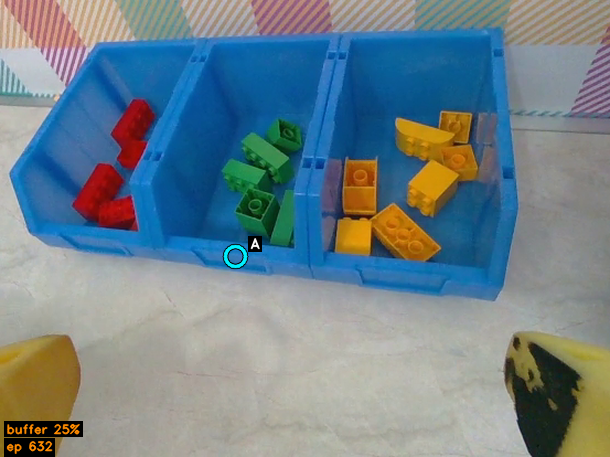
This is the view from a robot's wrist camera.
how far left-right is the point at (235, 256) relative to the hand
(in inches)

left 1.9

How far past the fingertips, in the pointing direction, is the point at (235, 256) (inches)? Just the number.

10.3

